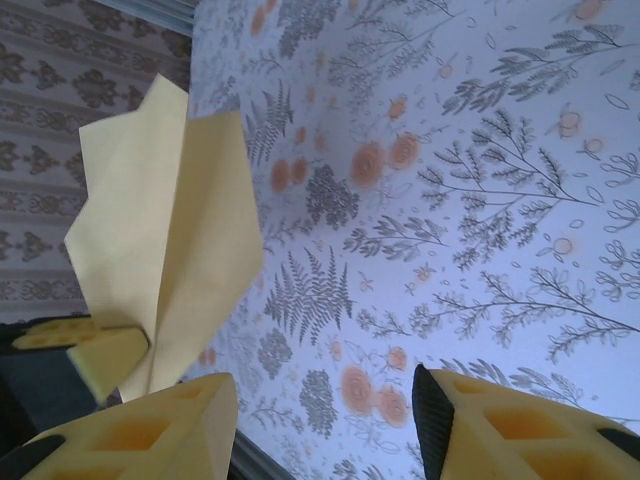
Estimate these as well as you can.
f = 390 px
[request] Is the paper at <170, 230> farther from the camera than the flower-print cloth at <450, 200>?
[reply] no
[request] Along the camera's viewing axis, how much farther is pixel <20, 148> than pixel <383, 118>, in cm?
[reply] 29.5 centimetres
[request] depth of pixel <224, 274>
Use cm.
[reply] 22.4 centimetres
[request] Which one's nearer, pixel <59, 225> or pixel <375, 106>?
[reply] pixel <375, 106>
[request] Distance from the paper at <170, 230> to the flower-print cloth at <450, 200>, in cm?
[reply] 18.3 centimetres
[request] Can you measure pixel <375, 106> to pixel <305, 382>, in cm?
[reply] 27.3 centimetres
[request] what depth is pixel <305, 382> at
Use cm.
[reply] 39.4 centimetres
